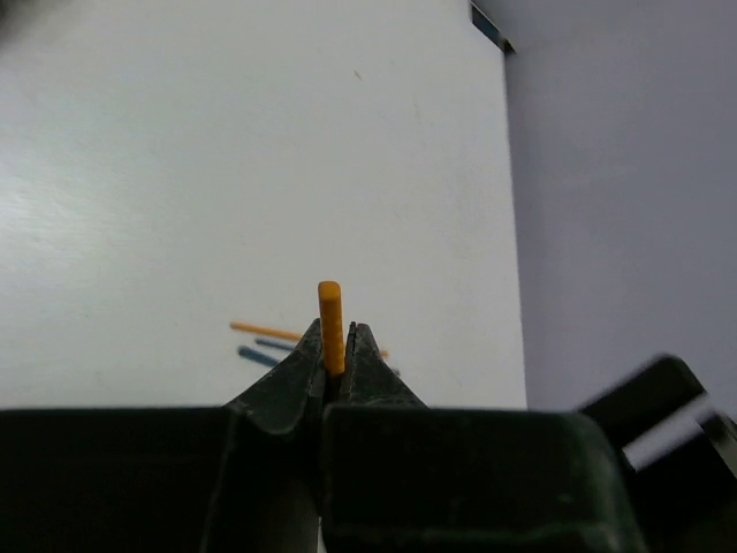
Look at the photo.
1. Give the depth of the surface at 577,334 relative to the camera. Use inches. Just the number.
29.4
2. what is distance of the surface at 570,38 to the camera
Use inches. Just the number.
29.9
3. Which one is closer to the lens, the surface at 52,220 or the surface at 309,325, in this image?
surface at 52,220
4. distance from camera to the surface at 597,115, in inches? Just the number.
28.8
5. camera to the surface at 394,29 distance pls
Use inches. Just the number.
20.9
